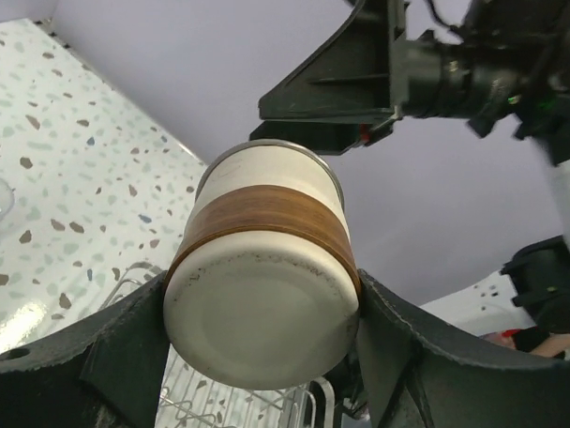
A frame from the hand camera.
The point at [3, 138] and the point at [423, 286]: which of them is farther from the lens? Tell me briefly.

Looks like the point at [423, 286].

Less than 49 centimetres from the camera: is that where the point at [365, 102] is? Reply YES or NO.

YES.

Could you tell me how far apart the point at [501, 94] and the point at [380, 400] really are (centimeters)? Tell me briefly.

Best guess: 26.1 centimetres.

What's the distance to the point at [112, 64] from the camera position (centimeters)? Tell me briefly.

72.3 centimetres from the camera.

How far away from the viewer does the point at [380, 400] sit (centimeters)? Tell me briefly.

9.8 centimetres, roughly.

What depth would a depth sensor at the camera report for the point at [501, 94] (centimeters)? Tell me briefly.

Somewhere near 27.1 centimetres.

